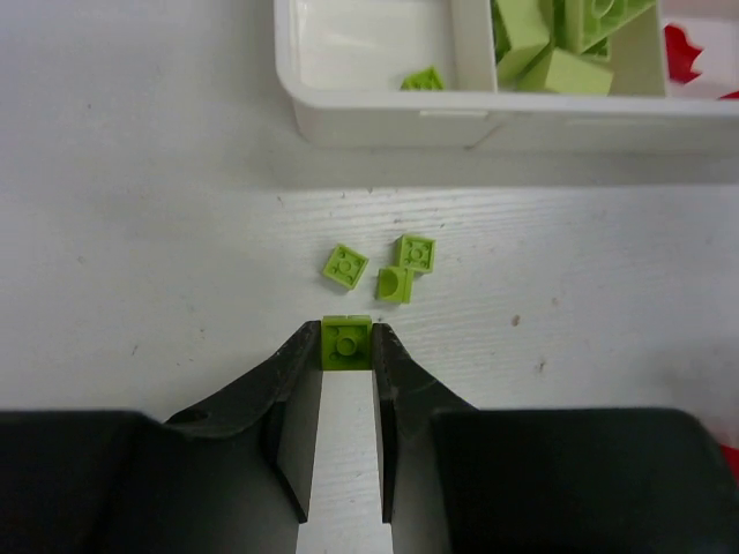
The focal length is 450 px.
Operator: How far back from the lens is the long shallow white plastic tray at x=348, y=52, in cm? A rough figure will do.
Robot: Roughly 22 centimetres.
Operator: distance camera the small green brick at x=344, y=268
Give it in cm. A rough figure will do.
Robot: 20 centimetres or so.
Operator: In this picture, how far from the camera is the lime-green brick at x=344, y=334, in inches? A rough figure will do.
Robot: 6 inches from the camera.
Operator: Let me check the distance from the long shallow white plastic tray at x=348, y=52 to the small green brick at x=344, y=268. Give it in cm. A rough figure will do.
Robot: ~11 centimetres
